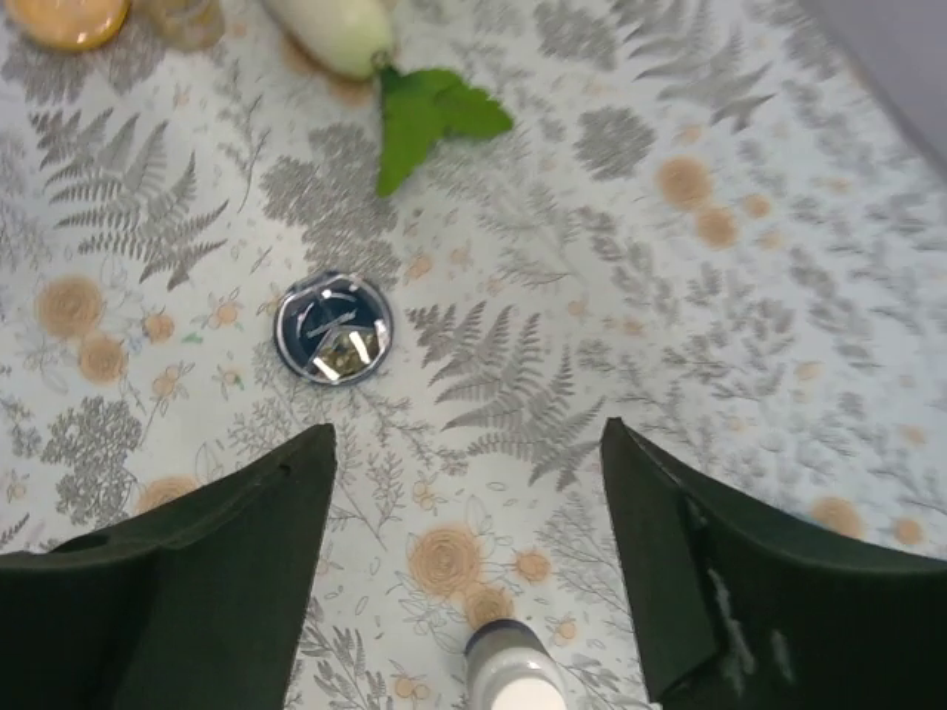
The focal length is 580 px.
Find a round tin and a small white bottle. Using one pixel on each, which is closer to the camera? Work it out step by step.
Round tin: pixel (333, 321), depth: about 36.4 cm
Small white bottle: pixel (511, 669), depth: about 28.9 cm
Compare the depths: 28.9 < 36.4
Answer: small white bottle
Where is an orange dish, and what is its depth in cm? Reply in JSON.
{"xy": [70, 25], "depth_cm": 38.4}
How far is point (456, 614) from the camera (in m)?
0.36
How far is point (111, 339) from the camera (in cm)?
36.8
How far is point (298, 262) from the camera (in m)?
0.39
